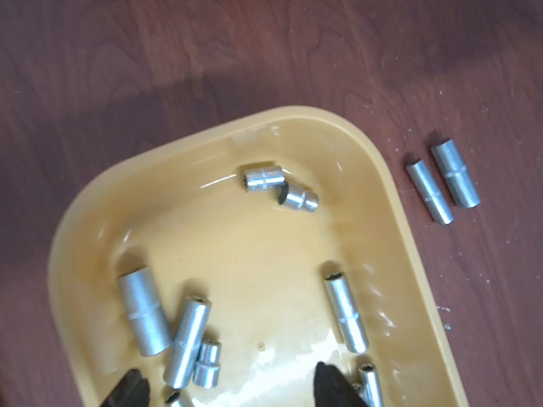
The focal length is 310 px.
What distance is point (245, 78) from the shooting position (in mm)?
211

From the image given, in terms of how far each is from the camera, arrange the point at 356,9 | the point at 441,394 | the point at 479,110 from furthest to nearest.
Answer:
the point at 479,110, the point at 356,9, the point at 441,394

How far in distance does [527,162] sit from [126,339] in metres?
0.316

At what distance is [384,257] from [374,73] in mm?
126

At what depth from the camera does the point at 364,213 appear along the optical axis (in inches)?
7.65

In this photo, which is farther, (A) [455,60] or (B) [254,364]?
(A) [455,60]

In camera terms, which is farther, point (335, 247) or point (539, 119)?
point (539, 119)

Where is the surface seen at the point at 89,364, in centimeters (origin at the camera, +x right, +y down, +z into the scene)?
(-7.9, 6.6, 12.8)

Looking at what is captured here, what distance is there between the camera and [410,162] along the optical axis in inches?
9.45

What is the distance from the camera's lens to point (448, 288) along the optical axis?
0.807 feet

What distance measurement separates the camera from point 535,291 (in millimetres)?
264

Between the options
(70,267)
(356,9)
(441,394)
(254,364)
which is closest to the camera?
(70,267)

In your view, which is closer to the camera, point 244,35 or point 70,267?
point 70,267

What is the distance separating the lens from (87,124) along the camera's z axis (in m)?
0.184

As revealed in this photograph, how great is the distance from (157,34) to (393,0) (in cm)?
17.5

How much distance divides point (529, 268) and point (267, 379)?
216 millimetres

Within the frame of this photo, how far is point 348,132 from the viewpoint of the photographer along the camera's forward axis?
6.22 inches

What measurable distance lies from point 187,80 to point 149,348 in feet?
0.520

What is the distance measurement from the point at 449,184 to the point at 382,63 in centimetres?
9.6

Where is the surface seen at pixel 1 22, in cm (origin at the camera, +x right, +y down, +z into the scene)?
(-16.8, -10.6, 17.2)

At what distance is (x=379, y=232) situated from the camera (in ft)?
0.618

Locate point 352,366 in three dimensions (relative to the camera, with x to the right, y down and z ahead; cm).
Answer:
(5.3, 10.4, 22.1)

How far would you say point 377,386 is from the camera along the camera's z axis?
21.7cm
